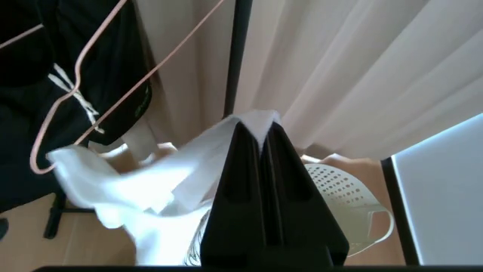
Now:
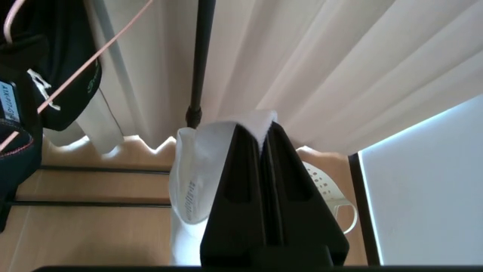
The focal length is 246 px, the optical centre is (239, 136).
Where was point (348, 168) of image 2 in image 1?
[381, 173]
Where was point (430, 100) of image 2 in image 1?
[470, 100]
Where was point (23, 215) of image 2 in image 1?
[72, 222]
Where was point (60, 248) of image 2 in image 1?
[104, 253]
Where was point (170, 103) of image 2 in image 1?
[200, 115]
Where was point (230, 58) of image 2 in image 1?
[257, 69]
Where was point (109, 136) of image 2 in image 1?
[145, 147]
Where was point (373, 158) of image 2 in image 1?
[407, 162]
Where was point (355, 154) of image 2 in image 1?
[388, 159]
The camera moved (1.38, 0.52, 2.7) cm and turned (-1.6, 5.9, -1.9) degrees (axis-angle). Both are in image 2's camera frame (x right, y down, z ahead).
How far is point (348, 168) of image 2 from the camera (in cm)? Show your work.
In image 1: (381, 173)
Lens distortion: small
With the camera's turn undone = (381, 173) rotated by (1.6, -5.9, 1.9) degrees = (347, 168)
Parallax in x = 347 - 348 = -1 px, too small to triangulate
Depth ≈ 159.1 cm
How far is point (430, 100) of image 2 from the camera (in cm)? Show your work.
In image 1: (470, 100)
Lens distortion: small
With the camera's turn undone = (470, 100) rotated by (1.6, -5.9, 1.9) degrees = (428, 103)
Parallax in y = 103 - 100 = 3 px, too small to triangulate
Depth ≈ 95.7 cm
